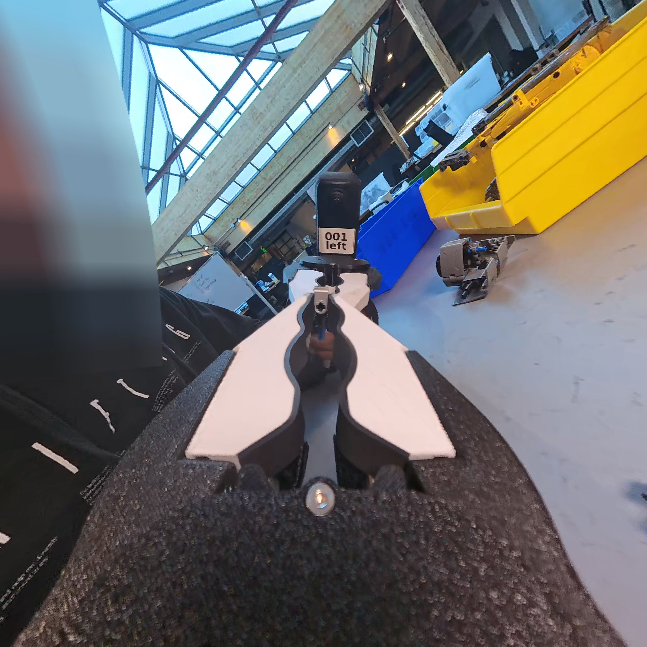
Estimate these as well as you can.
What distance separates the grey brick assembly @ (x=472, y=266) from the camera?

29.8 cm.

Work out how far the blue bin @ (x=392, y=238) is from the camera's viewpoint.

49.6 cm.

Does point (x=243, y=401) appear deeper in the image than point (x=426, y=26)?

Nope.

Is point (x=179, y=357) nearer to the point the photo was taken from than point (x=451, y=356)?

Nope.

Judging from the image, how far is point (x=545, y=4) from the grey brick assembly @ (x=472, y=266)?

624.6 cm.

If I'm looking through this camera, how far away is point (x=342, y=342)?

10.3 cm.

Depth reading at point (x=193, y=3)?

416.8 cm.

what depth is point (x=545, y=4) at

374.0 cm.

